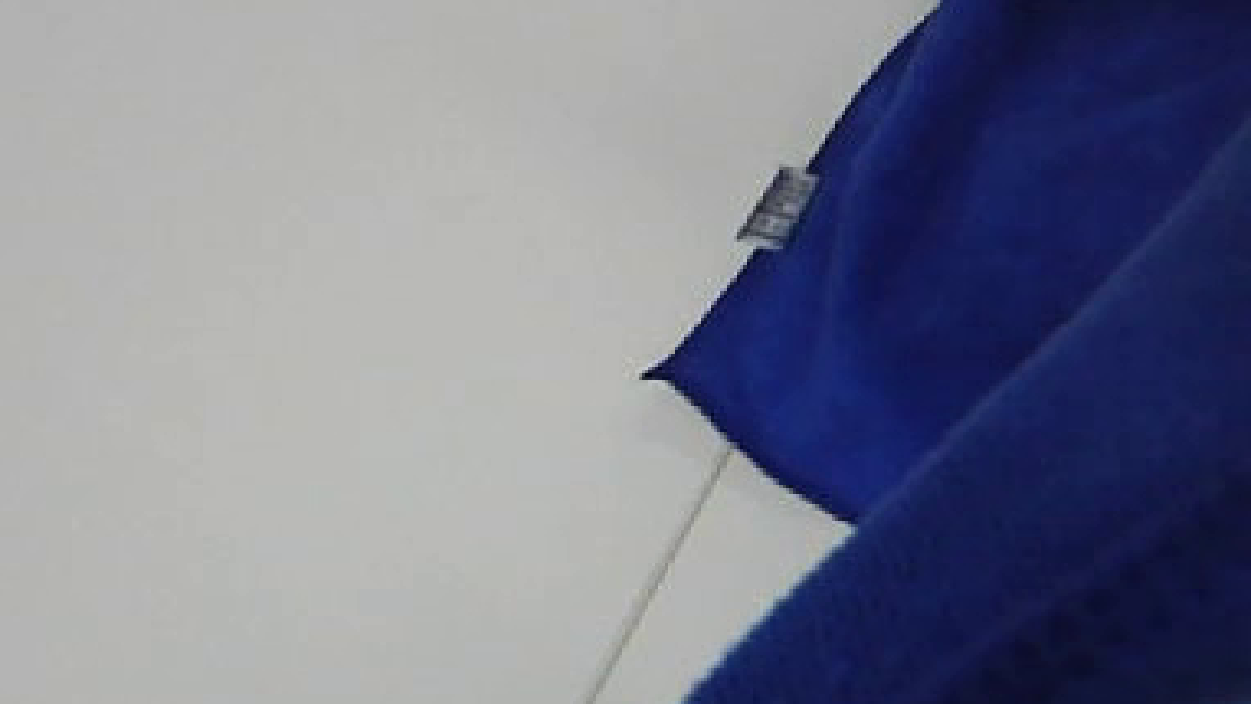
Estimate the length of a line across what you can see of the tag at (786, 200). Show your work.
Real size ≈ 2.8 cm
Opposite edges: (757, 246), (805, 172)
Apparent size = √((805 − 757)² + (246 − 172)²) = 88 px
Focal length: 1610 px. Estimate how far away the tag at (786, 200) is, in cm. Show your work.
Distance from the camera = focal length × real size ÷ apparent size = 1610 × 2.8 ÷ 88 = 51.2 cm
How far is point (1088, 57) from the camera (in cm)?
46.9
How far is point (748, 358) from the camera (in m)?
0.525
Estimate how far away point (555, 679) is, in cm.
55.8
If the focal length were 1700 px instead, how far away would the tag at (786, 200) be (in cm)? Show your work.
Distance from the camera = focal length × real size ÷ apparent size = 1700 × 2.8 ÷ 88 = 54.1 cm
